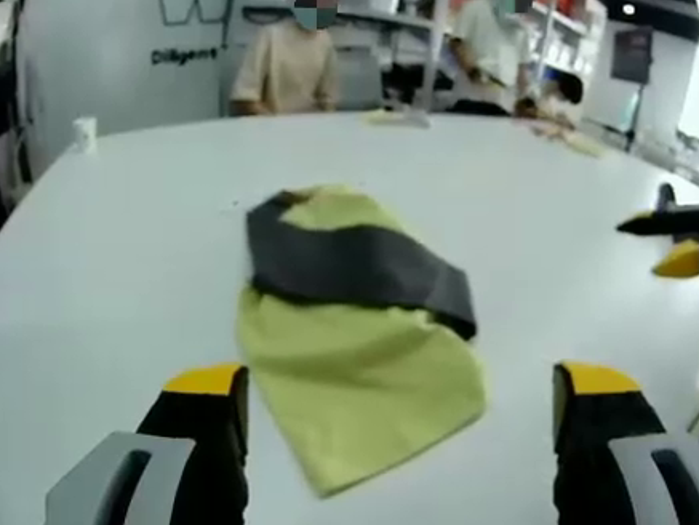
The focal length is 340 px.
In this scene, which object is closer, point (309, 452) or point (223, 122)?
point (309, 452)

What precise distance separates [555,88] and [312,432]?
249.4 cm

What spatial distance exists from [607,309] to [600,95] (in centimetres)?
510.6

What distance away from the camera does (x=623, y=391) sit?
0.228ft

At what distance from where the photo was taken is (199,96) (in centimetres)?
223.7

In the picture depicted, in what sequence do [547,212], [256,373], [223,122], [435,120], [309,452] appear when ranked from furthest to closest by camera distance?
1. [435,120]
2. [223,122]
3. [547,212]
4. [256,373]
5. [309,452]

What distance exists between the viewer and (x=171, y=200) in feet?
1.68

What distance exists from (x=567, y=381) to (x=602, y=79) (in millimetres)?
5524

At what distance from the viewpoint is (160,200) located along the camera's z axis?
1.663 ft

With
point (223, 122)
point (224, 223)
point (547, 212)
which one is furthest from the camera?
point (223, 122)

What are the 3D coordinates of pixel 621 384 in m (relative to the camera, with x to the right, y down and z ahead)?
(0.078, 0.040, 0.072)

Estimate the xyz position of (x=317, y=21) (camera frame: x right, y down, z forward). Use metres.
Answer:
(-0.173, -0.993, 1.167)

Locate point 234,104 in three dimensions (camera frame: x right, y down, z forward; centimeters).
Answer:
(-49.2, -61.8, 122.9)

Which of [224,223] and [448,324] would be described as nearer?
[448,324]

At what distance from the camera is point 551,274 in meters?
0.41

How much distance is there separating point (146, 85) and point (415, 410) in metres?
2.75

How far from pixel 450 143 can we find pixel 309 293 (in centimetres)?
78.7

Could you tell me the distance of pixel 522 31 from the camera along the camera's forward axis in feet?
4.46

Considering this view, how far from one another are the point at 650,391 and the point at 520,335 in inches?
6.81

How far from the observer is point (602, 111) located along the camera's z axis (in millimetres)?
3502

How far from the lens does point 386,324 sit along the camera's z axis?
0.29 meters

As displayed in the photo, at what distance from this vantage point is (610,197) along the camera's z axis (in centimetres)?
70.8

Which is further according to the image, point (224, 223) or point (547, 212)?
point (547, 212)
